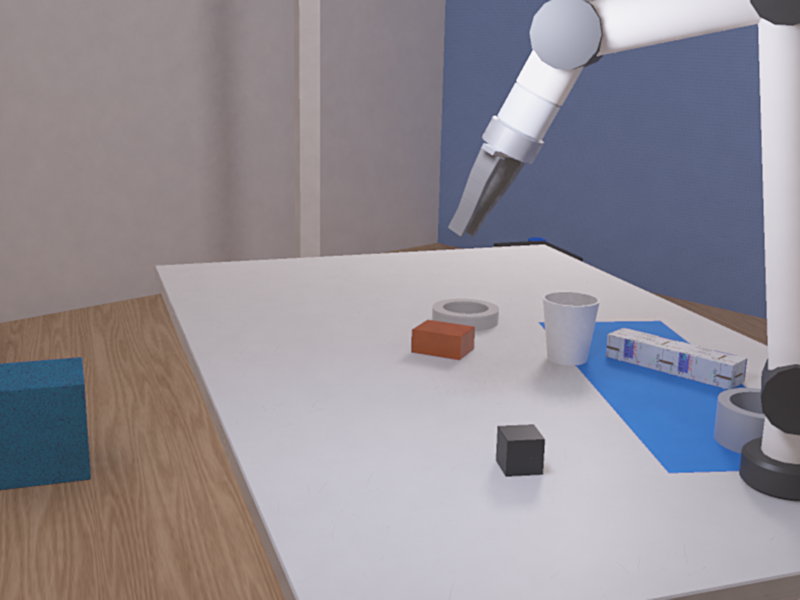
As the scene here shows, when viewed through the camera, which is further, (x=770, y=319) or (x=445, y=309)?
(x=445, y=309)

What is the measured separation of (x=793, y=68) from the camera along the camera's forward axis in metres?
0.942

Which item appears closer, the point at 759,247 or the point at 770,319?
the point at 770,319

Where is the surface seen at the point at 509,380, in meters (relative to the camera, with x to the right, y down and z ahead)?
(0.151, 0.111, 1.363)

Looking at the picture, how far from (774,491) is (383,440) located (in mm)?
429

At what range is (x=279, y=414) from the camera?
4.021ft

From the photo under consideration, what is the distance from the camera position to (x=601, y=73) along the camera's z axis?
4861mm

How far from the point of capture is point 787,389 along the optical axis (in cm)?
100.4

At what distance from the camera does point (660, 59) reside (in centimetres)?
461.5

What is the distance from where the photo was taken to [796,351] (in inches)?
39.51

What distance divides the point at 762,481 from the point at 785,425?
6.6 centimetres

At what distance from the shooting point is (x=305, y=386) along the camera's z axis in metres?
1.323

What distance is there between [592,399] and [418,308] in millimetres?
475

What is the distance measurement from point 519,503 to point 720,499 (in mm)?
211

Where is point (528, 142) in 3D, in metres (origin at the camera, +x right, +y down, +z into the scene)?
(0.137, -0.168, 1.058)

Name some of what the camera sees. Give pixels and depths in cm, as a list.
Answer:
- cube [520,450]: 106.1 cm

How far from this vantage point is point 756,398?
120.2 cm

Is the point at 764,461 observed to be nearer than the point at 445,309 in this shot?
Yes
